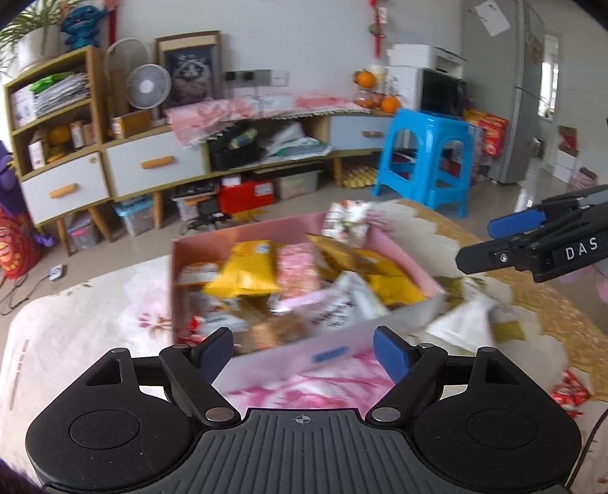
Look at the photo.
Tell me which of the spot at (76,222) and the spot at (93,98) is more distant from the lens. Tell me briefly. Farther: the spot at (76,222)
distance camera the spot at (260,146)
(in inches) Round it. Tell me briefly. Depth: 43 inches.
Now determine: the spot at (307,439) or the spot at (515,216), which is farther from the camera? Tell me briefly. Farther: the spot at (515,216)
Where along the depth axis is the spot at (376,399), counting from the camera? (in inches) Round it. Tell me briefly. 8 inches or so.
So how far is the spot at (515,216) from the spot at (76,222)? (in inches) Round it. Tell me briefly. Around 52 inches, point to point.
